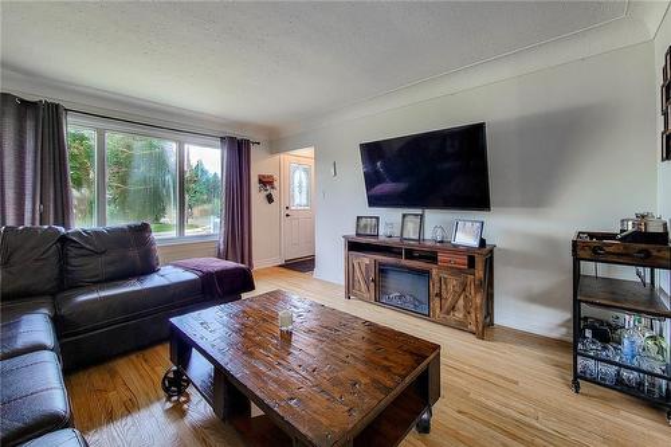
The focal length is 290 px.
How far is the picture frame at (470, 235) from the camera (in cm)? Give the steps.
Edges: (451, 240), (484, 240)
Actual size: about 30.1 cm
Size in pixels = 484 - 451 = 33 px
Depth = focal length * actual size / size in pixels = 290 * 30.1 / 33 = 264.5 cm
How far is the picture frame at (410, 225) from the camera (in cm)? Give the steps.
Edges: (412, 212), (412, 240)
Actual size: about 30.1 cm
Size in pixels = 240 - 212 = 28 px
Depth = focal length * actual size / size in pixels = 290 * 30.1 / 28 = 311.8 cm
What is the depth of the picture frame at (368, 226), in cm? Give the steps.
Edges: (355, 226), (379, 226)
Actual size: about 29.0 cm
Size in pixels = 379 - 355 = 24 px
Depth = focal length * actual size / size in pixels = 290 * 29.0 / 24 = 350.4 cm
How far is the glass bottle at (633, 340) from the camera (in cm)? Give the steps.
Edges: (633, 317), (631, 365)
Actual size: about 27.3 cm
Size in pixels = sqrt((633 - 631)^2 + (365 - 317)^2) = 48 px
Depth = focal length * actual size / size in pixels = 290 * 27.3 / 48 = 164.9 cm
